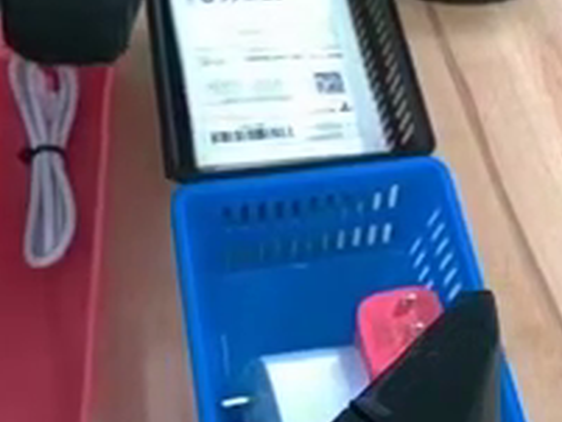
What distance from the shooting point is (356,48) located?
1.413 ft

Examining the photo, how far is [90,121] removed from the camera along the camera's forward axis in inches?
17.74

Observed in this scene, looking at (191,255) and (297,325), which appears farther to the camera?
(297,325)

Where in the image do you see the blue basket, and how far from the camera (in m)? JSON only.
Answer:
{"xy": [202, 331], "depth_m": 0.343}

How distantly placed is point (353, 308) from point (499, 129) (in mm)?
129

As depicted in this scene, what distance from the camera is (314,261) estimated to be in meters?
0.415

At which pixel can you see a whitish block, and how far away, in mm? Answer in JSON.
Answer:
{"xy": [292, 420], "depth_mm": 341}

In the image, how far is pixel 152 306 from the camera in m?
0.406

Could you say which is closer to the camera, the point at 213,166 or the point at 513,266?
the point at 213,166

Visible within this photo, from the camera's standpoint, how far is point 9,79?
44.0 centimetres

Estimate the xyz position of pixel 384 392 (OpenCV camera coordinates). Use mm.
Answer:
(9, 15, 78)

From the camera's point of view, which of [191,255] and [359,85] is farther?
[359,85]

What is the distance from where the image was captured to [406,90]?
406mm

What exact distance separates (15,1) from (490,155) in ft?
0.795

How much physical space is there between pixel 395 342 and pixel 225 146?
11.0 centimetres

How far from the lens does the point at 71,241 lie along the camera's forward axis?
1.374 feet

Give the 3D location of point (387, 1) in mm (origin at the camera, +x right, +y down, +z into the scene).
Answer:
(51, -100, 432)

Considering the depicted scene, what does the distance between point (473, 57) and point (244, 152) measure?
15.9 cm

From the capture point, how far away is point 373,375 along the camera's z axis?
0.356 meters

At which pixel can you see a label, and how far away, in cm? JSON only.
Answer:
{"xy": [267, 54], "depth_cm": 42.5}
